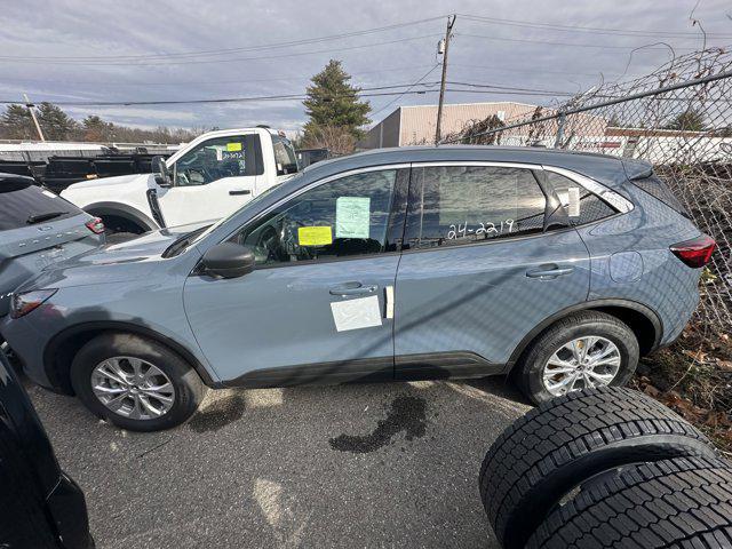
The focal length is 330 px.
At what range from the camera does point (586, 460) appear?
129 centimetres

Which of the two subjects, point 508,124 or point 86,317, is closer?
point 86,317

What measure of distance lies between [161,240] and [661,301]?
11.9 ft

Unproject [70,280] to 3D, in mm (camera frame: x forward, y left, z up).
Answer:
(2066, 1861, -40)

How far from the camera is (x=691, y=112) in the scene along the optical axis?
328 centimetres

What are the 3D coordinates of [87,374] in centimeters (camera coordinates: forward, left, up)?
(216, 183, -66)

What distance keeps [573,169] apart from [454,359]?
1.40 m

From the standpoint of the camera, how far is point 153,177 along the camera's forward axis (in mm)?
4980

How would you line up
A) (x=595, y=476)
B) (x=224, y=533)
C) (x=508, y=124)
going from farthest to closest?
(x=508, y=124) → (x=224, y=533) → (x=595, y=476)

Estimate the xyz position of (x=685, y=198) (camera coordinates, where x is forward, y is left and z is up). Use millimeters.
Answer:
(3652, -3556, 846)

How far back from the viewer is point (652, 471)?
41.5 inches

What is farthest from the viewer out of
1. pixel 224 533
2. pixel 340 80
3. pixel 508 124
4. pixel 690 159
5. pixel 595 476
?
pixel 340 80

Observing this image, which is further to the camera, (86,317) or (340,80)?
(340,80)

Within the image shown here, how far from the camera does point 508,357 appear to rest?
2.19 m

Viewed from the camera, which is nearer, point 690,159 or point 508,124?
point 690,159

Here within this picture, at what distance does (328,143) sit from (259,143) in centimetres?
3223

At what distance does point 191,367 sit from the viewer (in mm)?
2211

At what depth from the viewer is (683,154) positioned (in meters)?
3.64

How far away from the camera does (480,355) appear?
216cm

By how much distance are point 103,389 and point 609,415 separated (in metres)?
2.91

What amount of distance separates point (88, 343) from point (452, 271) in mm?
2343

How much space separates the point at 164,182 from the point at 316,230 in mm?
3799

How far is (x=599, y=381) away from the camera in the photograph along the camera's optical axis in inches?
91.7
